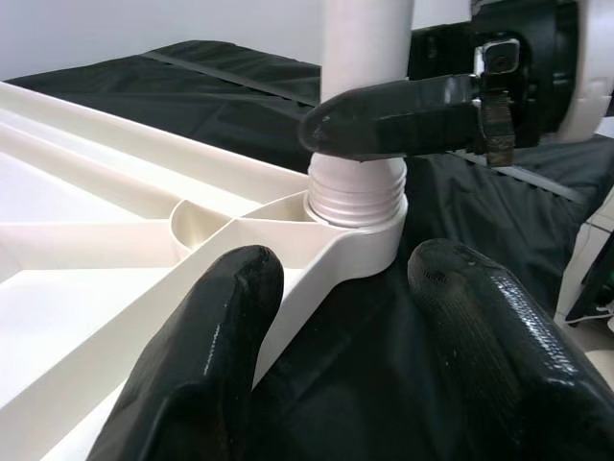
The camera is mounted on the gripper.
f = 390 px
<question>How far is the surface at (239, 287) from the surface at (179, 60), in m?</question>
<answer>0.507 m</answer>
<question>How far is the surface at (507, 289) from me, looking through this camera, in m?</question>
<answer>0.068 m</answer>
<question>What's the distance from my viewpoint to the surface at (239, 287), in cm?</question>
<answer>7.4 cm</answer>
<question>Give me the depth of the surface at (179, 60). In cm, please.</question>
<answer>50.2 cm</answer>
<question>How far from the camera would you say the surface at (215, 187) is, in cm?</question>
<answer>23.8 cm</answer>
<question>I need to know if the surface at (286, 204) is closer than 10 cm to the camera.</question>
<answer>no</answer>
